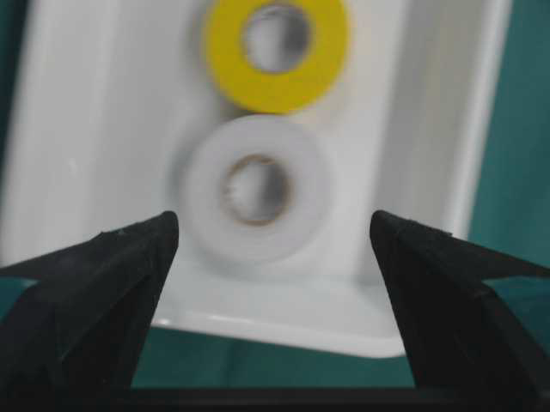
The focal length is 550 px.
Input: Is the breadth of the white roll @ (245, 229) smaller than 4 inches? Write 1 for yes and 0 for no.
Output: 1
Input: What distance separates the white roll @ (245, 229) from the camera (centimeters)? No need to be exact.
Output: 28 centimeters
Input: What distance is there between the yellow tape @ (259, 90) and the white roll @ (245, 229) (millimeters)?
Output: 71 millimeters
